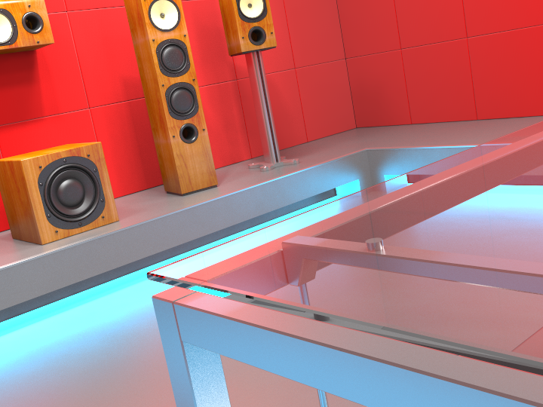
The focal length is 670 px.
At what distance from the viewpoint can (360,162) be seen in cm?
373

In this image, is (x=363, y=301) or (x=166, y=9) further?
(x=166, y=9)

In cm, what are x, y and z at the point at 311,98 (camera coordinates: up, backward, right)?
(72, -454, 27)

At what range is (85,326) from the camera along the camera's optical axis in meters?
2.44

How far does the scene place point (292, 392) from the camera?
1.67 metres

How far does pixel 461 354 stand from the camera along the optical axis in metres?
0.24

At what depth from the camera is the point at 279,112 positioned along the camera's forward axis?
437 cm

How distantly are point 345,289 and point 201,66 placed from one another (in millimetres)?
3776

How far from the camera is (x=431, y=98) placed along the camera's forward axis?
4.30 metres

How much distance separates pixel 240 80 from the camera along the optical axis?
4.15 metres

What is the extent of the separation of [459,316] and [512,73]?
12.8 feet

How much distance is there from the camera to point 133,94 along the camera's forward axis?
145 inches

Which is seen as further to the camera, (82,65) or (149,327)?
(82,65)

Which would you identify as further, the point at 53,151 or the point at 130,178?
the point at 130,178

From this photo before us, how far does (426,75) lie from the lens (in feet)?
14.0

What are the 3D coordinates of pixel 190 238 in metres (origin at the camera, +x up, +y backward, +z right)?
(-0.16, -3.01, -0.36)

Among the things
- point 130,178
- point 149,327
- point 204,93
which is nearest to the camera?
point 149,327

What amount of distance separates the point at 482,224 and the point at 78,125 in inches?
131

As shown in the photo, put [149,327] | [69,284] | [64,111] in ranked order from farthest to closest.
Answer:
[64,111], [69,284], [149,327]

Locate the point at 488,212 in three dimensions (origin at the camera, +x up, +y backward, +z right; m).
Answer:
(-0.01, -0.39, 0.13)

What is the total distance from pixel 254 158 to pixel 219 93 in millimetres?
468

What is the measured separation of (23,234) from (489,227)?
2.80m

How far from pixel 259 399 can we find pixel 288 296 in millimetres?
1423
